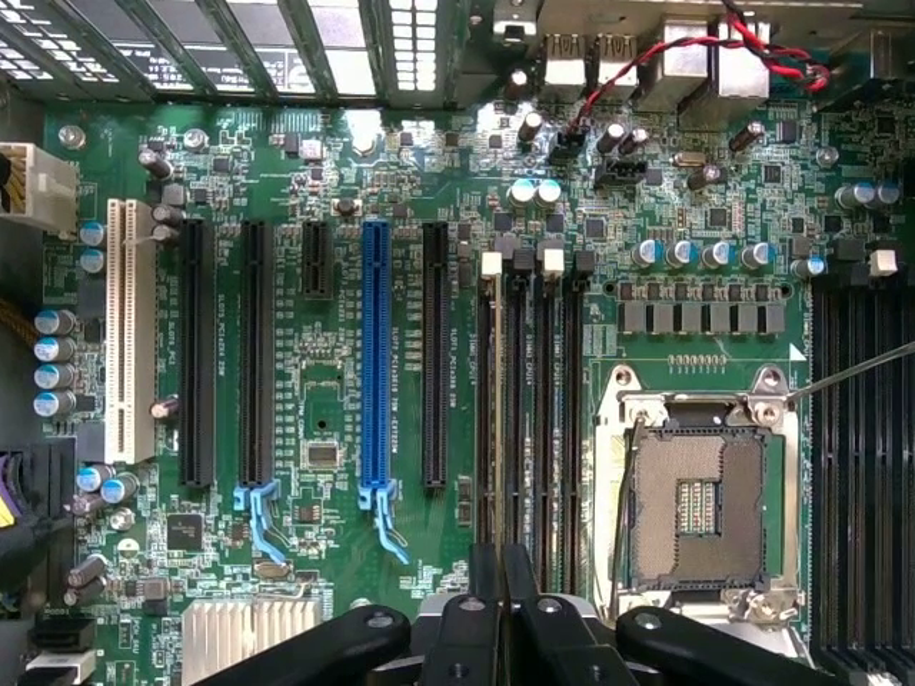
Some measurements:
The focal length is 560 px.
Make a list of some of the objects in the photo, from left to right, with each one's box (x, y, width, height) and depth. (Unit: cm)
- green computer motherboard: [46, 101, 869, 585], 20.5 cm
- silver metal heatsink: [182, 600, 140, 86], 19.0 cm

